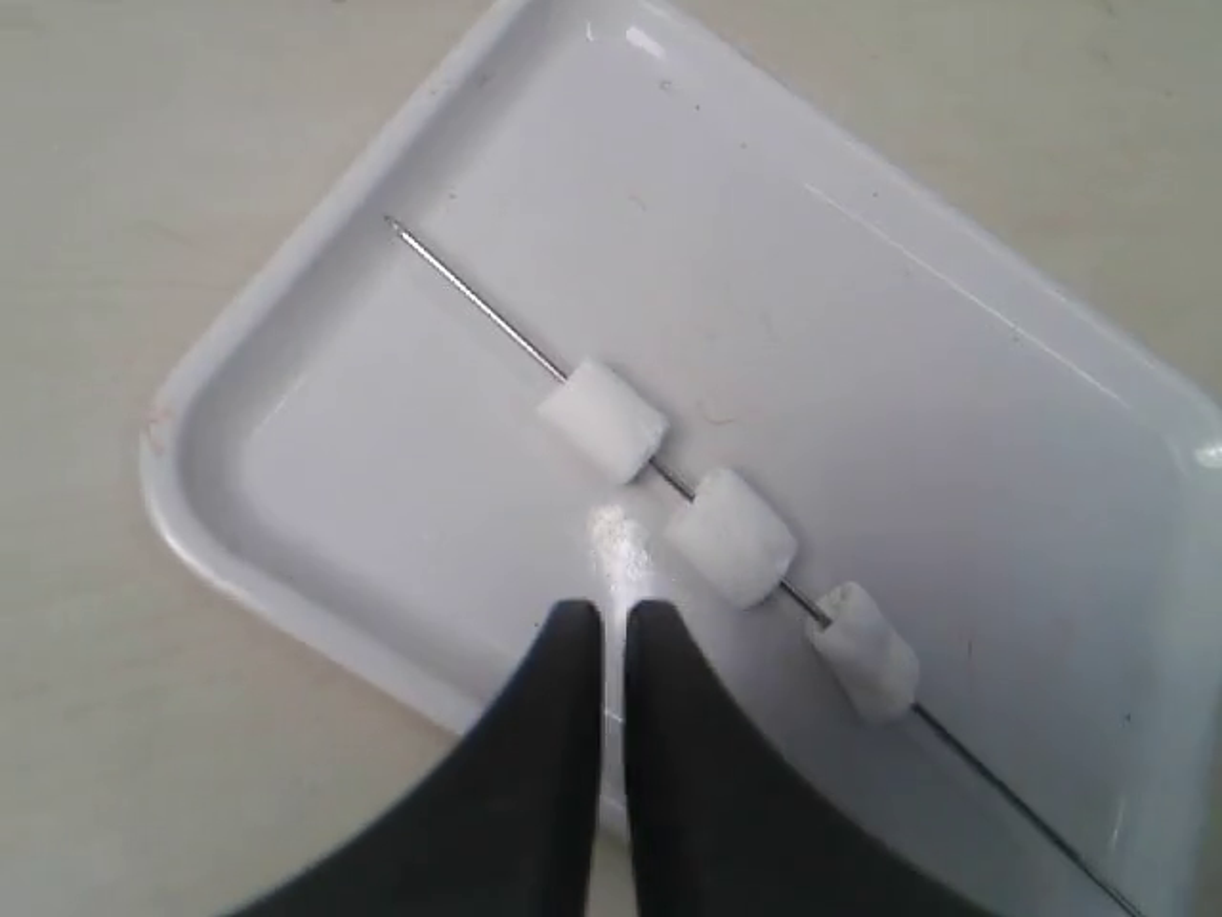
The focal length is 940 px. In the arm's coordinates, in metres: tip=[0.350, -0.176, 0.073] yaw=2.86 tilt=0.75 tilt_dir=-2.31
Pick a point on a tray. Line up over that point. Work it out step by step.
Tray: at (974, 453)
Where the gripper would land: (469, 679)
Error right in the image ~ 0.139 m
Error up in the image ~ 0.062 m
Image right, in the arm's axes = (cos(yaw), sin(yaw)) = (cos(2.86), sin(2.86)) = (-0.961, 0.278)
Image up, in the arm's axes = (-sin(yaw), cos(yaw)) = (-0.278, -0.961)
Move = error right * image right + error up * image up = 0.139 * (-0.961, 0.278) + 0.062 * (-0.278, -0.961) = (-0.151, -0.021) m
New position = tip + move = (0.350, -0.176) + (-0.151, -0.021) = (0.199, -0.197) m
Length of the move = sqrt((-0.151)**2 + (-0.021)**2) = 0.152 m
Lined up already (within 0.02 m)? 0.152 >= 0.02, so no
